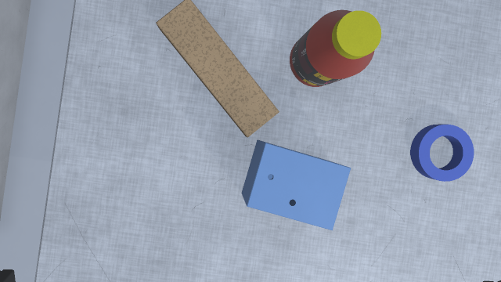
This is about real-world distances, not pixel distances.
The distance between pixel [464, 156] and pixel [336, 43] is 20.3 cm.
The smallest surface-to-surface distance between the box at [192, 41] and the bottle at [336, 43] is 3.5 cm.
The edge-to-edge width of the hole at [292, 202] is 0.5 cm.
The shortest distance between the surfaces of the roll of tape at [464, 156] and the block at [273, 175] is 7.9 cm.
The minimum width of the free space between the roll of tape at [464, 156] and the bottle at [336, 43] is 9.5 cm.
